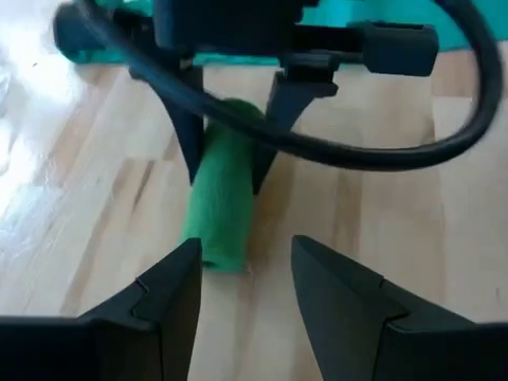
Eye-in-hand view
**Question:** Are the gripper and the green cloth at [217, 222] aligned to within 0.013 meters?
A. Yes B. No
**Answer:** B

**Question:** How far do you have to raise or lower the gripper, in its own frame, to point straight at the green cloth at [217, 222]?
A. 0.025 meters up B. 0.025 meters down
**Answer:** B

